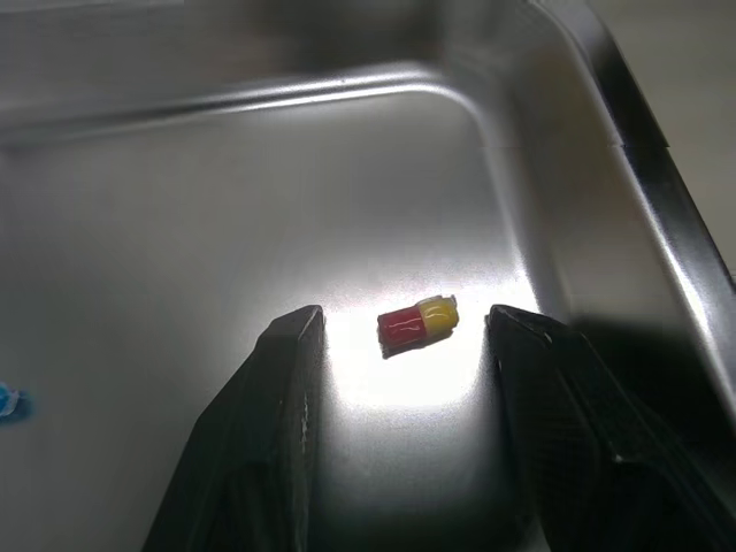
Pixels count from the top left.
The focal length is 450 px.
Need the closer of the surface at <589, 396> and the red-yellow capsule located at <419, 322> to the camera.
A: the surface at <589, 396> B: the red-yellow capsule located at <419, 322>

A

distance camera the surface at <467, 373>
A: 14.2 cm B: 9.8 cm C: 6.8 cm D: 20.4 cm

B

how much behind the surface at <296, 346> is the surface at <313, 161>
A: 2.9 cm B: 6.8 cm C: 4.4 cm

C

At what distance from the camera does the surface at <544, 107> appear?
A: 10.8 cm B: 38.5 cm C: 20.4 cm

A

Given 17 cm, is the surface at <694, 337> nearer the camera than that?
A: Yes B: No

A

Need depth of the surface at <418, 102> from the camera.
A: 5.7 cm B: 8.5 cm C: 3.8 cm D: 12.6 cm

D

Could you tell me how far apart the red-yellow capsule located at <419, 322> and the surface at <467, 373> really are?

1.5 cm

